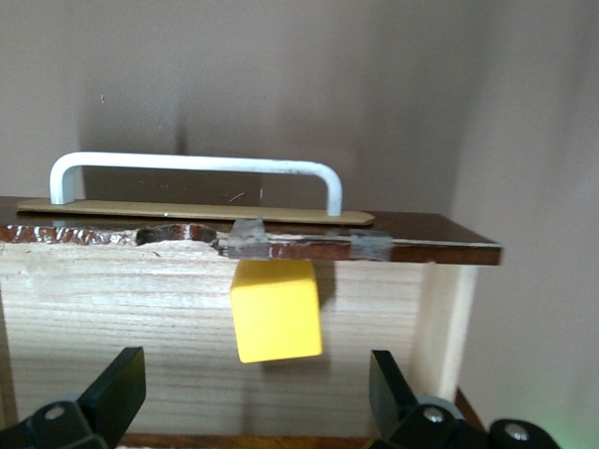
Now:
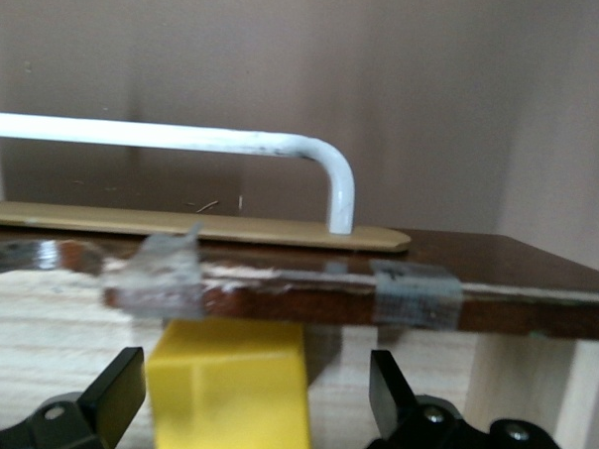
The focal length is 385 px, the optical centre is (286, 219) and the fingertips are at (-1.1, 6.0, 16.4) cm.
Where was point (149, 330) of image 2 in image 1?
[217, 279]
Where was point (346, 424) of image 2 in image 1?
[342, 335]
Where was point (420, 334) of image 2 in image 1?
[385, 276]
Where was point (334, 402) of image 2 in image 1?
[334, 321]
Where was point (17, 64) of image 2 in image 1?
[95, 97]
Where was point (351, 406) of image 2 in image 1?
[344, 324]
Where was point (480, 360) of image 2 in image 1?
[423, 291]
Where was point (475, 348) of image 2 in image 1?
[420, 284]
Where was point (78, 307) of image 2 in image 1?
[172, 266]
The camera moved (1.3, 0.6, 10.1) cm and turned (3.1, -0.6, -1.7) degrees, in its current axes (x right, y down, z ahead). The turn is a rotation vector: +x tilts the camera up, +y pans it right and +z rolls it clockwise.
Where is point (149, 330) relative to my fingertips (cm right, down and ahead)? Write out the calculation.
In image 1: (217, 279)
Lens distortion: small
Without the rotation = (217, 279) rotated by (-3.1, 0.6, 1.7) degrees = (218, 298)
Parallax in x = 218 - 149 = 69 px
Pixels from centre = 218 - 286 = -68 px
Depth = (focal length * move right - pixels from centre * move ahead) / parallax = (385 * 1.3 - (-68) * 10.1) / 69 = (500.5 - (-686.8)) / 69 = 1187.3 / 69 = 17.2 cm
Right of the camera = (x - centre x) * depth / focal length = (149 - 286) * 17.2 / 385 = -6.1 cm
Down from the camera = (y - centre y) * depth / focal length = (330 - 219) * 17.2 / 385 = 5.0 cm
From the fingertips = (right, down, depth) - fingertips = (-6.1, 5.0, 17.2) - (-1.1, 6.0, 16.4) = (-5.0, -1.0, 0.8) cm
Between the fingers? no
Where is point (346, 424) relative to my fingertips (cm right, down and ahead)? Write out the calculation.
In image 1: (342, 335)
Lens distortion: small
Without the rotation = (342, 335) rotated by (-3.1, 0.6, 1.7) degrees = (343, 360)
Parallax in y = 360 - 424 = -64 px
Pixels from centre = 360 - 219 = 141 px
Depth = (focal length * move down - pixels from centre * move ahead) / parallax = (385 * 0.6 - 141 * 10.1) / (-64) = (231 - 1424.1) / (-64) = -1193.1 / (-64) = 18.6 cm
Right of the camera = (x - centre x) * depth / focal length = (346 - 286) * 18.6 / 385 = 2.9 cm
Down from the camera = (y - centre y) * depth / focal length = (424 - 219) * 18.6 / 385 = 9.9 cm
From the fingertips = (right, down, depth) - fingertips = (2.9, 9.9, 18.6) - (-1.1, 6.0, 16.4) = (4.0, 3.9, 2.2) cm
Between the fingers? no
